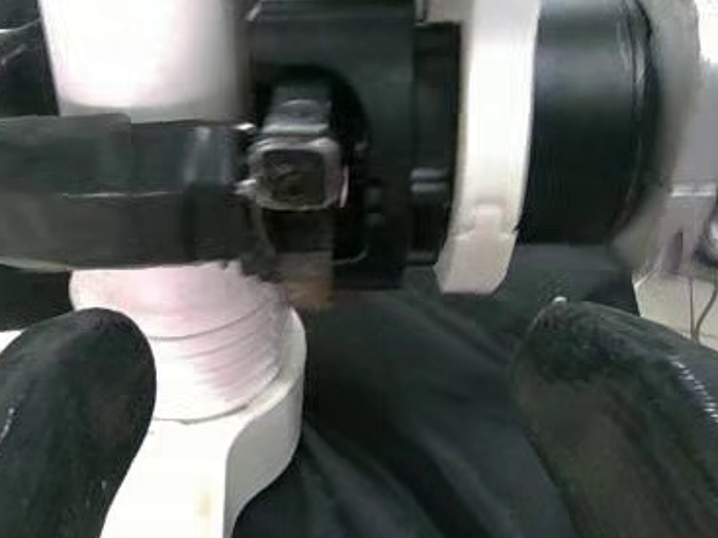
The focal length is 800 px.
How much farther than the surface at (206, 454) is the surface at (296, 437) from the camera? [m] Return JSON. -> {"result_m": 0.027}
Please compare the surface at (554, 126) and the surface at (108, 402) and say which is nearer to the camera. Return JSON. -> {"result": "surface at (108, 402)"}
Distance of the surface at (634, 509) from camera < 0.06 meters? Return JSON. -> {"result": false}
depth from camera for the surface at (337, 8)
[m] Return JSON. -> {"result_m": 0.127}
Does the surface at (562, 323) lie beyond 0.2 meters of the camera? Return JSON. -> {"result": false}
